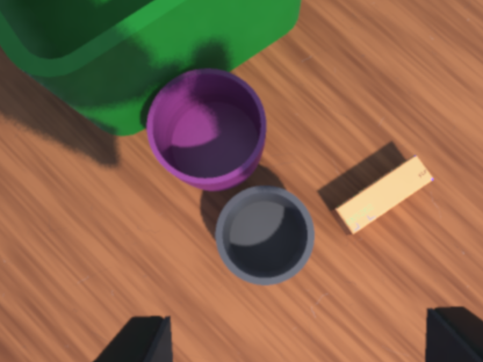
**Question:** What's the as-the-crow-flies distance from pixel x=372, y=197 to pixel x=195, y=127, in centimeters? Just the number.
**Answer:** 11

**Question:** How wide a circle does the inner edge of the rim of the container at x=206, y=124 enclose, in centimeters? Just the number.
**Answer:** 5

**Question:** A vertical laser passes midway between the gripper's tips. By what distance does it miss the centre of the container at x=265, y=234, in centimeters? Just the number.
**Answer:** 4

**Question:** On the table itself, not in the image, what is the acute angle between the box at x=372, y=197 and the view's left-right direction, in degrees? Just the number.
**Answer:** 33

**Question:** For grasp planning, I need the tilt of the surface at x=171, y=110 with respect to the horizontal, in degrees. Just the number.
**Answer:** 87

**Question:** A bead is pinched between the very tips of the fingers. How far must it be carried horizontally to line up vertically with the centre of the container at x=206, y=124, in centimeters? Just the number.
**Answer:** 10

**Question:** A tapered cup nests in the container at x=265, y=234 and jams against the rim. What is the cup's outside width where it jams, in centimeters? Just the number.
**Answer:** 4

